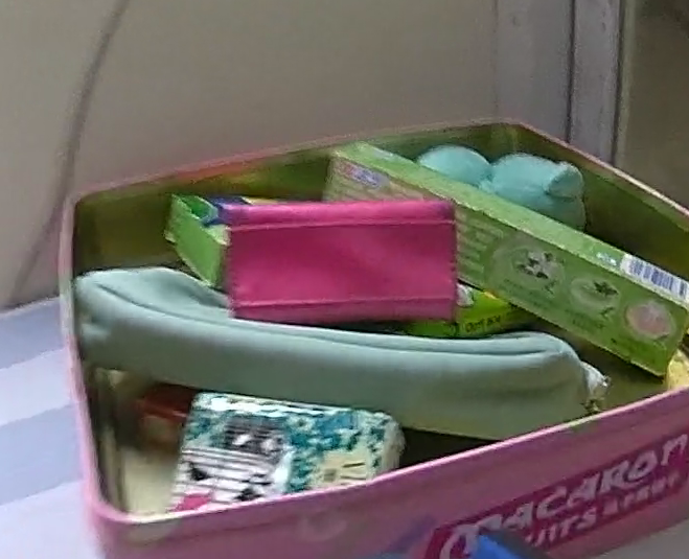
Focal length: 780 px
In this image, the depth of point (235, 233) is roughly 33.4 centimeters.
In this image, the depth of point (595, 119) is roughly 63.7 centimeters.
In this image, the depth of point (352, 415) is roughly 28.0 centimeters.
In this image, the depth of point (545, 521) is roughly 25.4 centimeters.
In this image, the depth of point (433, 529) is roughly 23.6 centimeters.
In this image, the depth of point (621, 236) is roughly 44.7 centimeters.
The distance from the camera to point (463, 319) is 37.8 centimeters.
